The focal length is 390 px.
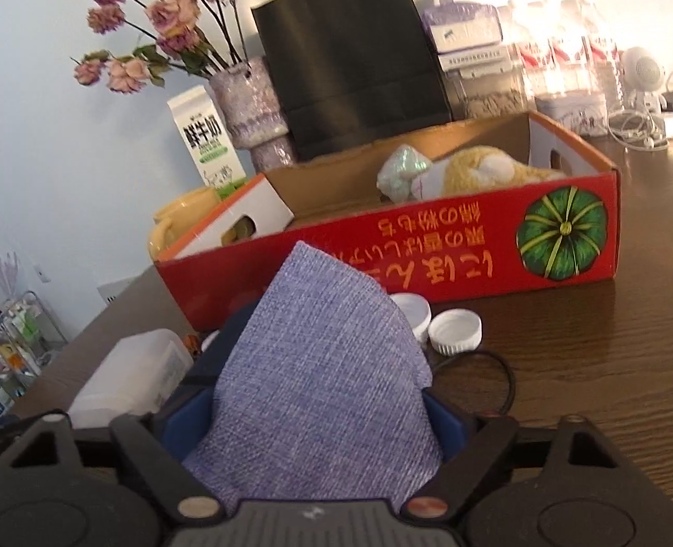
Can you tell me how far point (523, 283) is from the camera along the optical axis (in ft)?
0.723

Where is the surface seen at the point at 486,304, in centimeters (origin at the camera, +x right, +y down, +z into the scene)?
(9.3, 1.8, 22.7)

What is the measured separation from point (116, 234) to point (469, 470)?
1209 mm

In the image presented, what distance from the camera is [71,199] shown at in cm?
102.7

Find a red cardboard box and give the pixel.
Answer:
(418, 258)

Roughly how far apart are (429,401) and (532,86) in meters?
0.585

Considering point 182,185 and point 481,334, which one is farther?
point 182,185

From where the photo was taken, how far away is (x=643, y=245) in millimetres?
219

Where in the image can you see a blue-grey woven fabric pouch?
(313, 373)

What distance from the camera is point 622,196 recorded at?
11.29 inches

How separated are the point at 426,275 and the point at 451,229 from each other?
3.4cm

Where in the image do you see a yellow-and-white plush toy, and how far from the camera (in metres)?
(476, 168), 0.231 metres

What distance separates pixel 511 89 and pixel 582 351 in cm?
45.2

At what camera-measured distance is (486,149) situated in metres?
0.236

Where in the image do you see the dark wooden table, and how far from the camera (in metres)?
(601,394), 0.143 metres

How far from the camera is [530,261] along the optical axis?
211 millimetres

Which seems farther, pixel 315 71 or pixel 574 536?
pixel 315 71

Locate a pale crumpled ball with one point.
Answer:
[405, 174]

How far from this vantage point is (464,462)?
6.8 centimetres

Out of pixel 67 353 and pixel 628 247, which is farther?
pixel 67 353

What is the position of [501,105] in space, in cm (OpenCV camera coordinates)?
(24.0, -24.6, 49.2)

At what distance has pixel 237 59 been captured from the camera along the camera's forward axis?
0.568m
